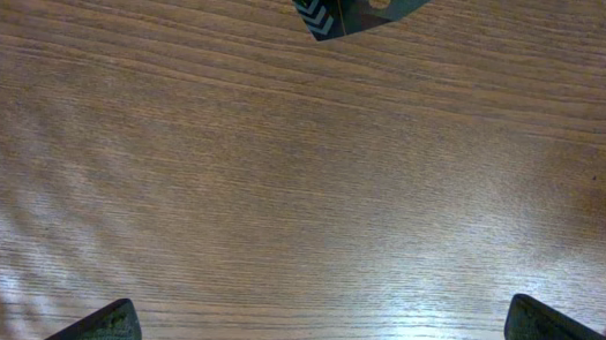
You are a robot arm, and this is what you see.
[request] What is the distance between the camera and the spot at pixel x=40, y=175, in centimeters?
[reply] 21.9
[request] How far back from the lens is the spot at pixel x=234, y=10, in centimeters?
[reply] 19.5
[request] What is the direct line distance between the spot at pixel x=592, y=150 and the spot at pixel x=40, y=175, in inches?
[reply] 12.8
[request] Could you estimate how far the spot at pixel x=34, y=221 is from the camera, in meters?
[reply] 0.227
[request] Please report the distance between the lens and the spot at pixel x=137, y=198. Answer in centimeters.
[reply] 22.4
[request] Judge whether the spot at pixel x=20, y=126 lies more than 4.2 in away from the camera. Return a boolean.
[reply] true
